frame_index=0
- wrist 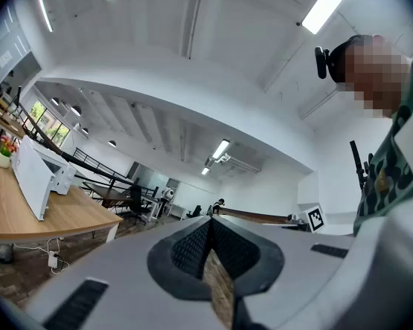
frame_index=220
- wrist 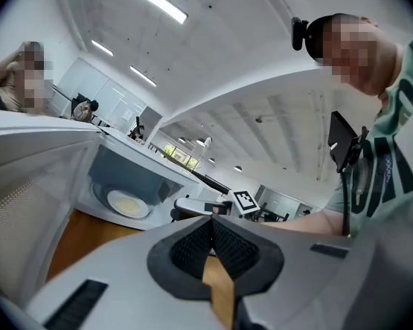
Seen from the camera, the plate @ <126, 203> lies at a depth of 1.1 feet.
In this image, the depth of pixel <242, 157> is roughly 24.3 feet.
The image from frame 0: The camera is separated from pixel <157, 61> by 4.8 feet.
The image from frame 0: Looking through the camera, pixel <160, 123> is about 14.3 feet away.
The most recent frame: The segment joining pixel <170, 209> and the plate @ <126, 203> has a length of 0.5 feet.
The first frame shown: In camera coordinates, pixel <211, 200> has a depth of 21.0 feet.
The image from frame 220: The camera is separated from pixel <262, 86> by 3.2 feet.
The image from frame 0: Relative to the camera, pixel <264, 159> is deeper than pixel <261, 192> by 1.8 feet.
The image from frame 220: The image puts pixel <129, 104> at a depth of 12.7 feet.
